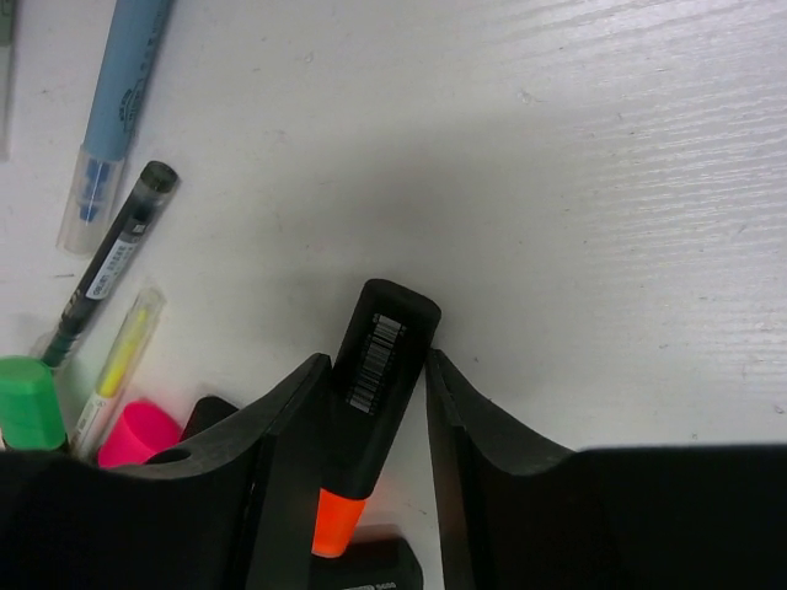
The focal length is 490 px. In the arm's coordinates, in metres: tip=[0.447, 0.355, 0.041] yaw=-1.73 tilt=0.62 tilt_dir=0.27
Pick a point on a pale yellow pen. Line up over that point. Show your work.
Pale yellow pen: pixel (140, 320)
Where the gripper would land: (378, 361)
Error right in the image ≈ -0.090 m
Error up in the image ≈ 0.005 m
Image right, in the arm's axes = (cos(yaw), sin(yaw)) = (cos(-1.73), sin(-1.73)) = (-0.159, -0.987)
Image up, in the arm's axes = (-sin(yaw), cos(yaw)) = (0.987, -0.159)
Move = error right × image right + error up × image up = -0.090 × (-0.159, -0.987) + 0.005 × (0.987, -0.159) = (0.019, 0.088) m
New position = tip + move = (0.447, 0.355) + (0.019, 0.088) = (0.466, 0.443) m
Distance to move = √(0.019² + 0.088²) = 0.090 m
Already lined up (within 0.02 m)? 0.090 ≥ 0.02, so no
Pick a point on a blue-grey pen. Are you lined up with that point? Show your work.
Blue-grey pen: pixel (138, 19)
Where the gripper would land: (378, 361)
Error right in the image ≈ -0.063 m
Error up in the image ≈ 0.097 m
Image right, in the arm's axes = (cos(yaw), sin(yaw)) = (cos(-1.73), sin(-1.73)) = (-0.159, -0.987)
Image up, in the arm's axes = (-sin(yaw), cos(yaw)) = (0.987, -0.159)
Move = error right × image right + error up × image up = -0.063 × (-0.159, -0.987) + 0.097 × (0.987, -0.159) = (0.106, 0.047) m
New position = tip + move = (0.447, 0.355) + (0.106, 0.047) = (0.553, 0.402) m
Distance to move = √(0.106² + 0.047²) = 0.116 m
Lined up (within 0.02 m)? 0.116 ≥ 0.02, so no
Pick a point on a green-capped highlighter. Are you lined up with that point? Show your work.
Green-capped highlighter: pixel (31, 420)
Where the gripper would land: (378, 361)
Error right in the image ≈ -0.133 m
Error up in the image ≈ -0.034 m
Image right, in the arm's axes = (cos(yaw), sin(yaw)) = (cos(-1.73), sin(-1.73)) = (-0.159, -0.987)
Image up, in the arm's axes = (-sin(yaw), cos(yaw)) = (0.987, -0.159)
Move = error right × image right + error up × image up = -0.133 × (-0.159, -0.987) + (-0.034) × (0.987, -0.159) = (-0.012, 0.137) m
New position = tip + move = (0.447, 0.355) + (-0.012, 0.137) = (0.435, 0.492) m
Distance to move = √((-0.012)² + 0.137²) = 0.138 m
Lined up (within 0.02 m)? 0.138 ≥ 0.02, so no
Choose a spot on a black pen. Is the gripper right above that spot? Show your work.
Black pen: pixel (156, 181)
Where the gripper would land: (378, 361)
Error right in the image ≈ -0.068 m
Error up in the image ≈ 0.054 m
Image right, in the arm's axes = (cos(yaw), sin(yaw)) = (cos(-1.73), sin(-1.73)) = (-0.159, -0.987)
Image up, in the arm's axes = (-sin(yaw), cos(yaw)) = (0.987, -0.159)
Move = error right × image right + error up × image up = -0.068 × (-0.159, -0.987) + 0.054 × (0.987, -0.159) = (0.064, 0.059) m
New position = tip + move = (0.447, 0.355) + (0.064, 0.059) = (0.511, 0.414) m
Distance to move = √(0.064² + 0.059²) = 0.087 m
Lined up (within 0.02 m)? 0.087 ≥ 0.02, so no
